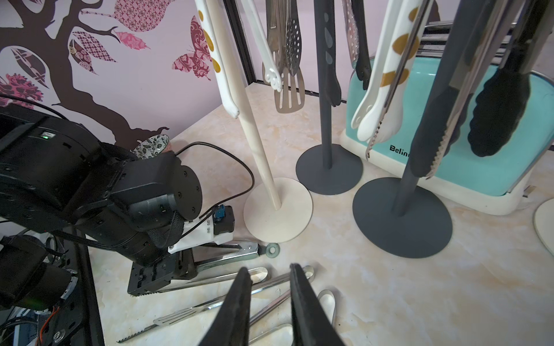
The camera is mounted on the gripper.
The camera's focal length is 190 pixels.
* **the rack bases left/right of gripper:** Right.
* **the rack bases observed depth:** 314 millimeters.
